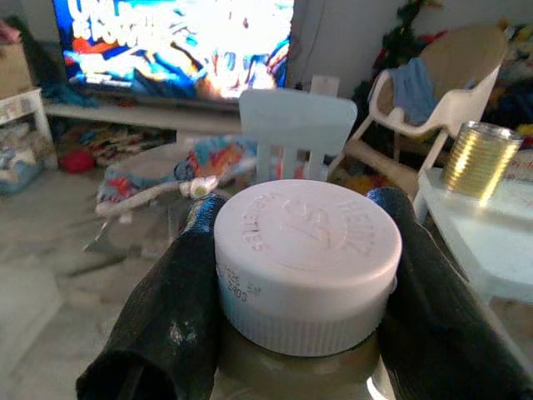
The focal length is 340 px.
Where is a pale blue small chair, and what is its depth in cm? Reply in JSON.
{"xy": [297, 134], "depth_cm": 100.8}
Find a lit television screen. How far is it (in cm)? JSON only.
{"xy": [175, 42], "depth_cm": 150.3}
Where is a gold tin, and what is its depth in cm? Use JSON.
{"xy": [475, 157], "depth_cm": 80.8}
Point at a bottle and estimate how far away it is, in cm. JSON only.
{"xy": [306, 258], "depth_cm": 5.9}
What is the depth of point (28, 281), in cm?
103.3
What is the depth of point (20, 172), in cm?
138.9
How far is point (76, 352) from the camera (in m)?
0.872
